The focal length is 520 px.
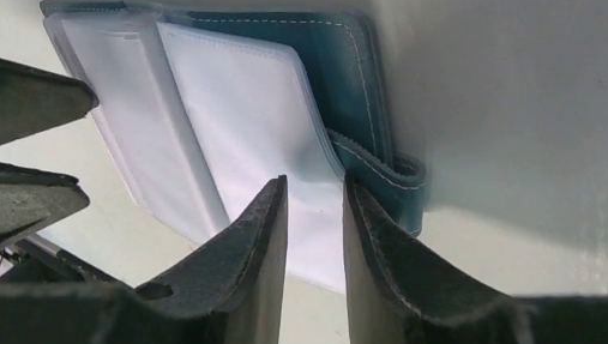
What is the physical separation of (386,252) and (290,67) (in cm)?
5.5

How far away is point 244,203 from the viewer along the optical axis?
7.05 inches

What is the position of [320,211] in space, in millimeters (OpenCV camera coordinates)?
(5, 12, 155)

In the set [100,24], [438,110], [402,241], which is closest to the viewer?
[402,241]

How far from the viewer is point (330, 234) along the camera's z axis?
0.526 ft

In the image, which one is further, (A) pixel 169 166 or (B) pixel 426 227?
(A) pixel 169 166

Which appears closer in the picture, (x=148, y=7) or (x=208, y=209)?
(x=148, y=7)

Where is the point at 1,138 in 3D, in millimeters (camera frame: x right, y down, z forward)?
(-118, -13, 204)

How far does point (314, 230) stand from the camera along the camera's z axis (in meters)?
0.163

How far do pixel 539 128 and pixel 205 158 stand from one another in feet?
0.370

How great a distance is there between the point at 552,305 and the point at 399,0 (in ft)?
0.293

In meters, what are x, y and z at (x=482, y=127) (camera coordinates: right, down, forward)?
(0.041, -0.010, 0.116)

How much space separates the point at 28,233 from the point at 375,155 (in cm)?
11.7

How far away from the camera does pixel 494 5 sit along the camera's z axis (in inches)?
3.81

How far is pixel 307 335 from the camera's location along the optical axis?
0.251 meters

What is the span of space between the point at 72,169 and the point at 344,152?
0.829ft

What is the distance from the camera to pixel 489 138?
4.60 inches

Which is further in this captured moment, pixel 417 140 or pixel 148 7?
pixel 148 7

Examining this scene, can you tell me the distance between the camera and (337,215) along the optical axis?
0.498 ft

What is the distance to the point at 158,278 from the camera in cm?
8.1

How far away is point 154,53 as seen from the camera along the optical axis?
16.3 cm

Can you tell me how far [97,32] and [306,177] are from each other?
0.302ft

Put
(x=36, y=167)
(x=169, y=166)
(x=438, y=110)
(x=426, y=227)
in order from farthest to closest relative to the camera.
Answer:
(x=36, y=167)
(x=169, y=166)
(x=426, y=227)
(x=438, y=110)
